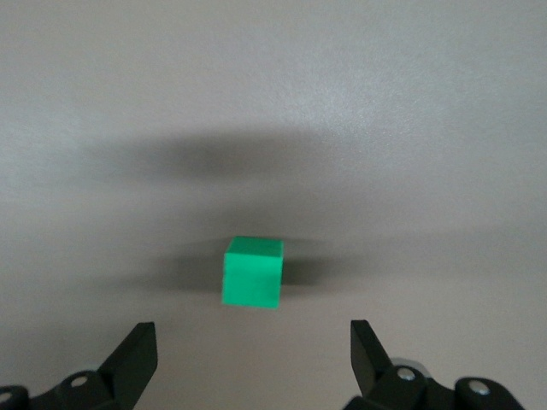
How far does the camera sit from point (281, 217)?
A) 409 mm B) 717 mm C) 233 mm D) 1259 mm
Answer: C
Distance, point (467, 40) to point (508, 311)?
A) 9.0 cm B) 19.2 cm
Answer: B
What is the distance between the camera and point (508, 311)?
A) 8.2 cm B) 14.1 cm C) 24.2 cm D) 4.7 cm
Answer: C
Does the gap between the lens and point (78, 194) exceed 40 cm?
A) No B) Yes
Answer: A
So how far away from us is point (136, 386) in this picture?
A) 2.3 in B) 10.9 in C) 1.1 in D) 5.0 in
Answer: D
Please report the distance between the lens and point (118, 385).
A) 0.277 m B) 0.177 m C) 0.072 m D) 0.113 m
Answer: D
